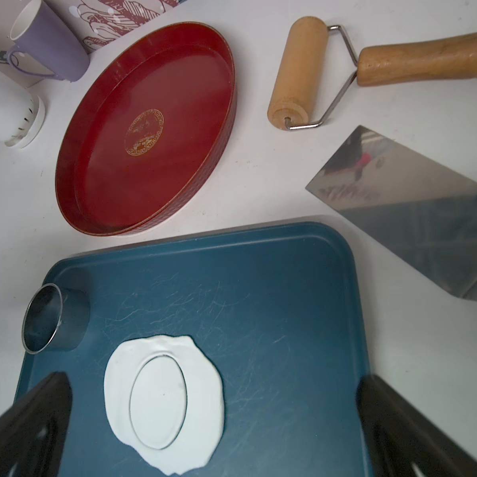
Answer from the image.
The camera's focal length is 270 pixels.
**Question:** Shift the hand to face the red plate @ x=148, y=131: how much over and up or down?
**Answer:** 110 mm left; 42 mm up

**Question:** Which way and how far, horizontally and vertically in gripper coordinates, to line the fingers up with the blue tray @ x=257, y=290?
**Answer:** 26 mm right; 56 mm down

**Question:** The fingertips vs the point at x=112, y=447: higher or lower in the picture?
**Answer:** higher

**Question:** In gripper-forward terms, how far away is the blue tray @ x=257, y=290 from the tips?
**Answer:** about 126 mm

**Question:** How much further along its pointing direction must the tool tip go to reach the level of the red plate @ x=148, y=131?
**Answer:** about 331 mm

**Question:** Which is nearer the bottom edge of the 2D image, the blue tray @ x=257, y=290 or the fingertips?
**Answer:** the fingertips

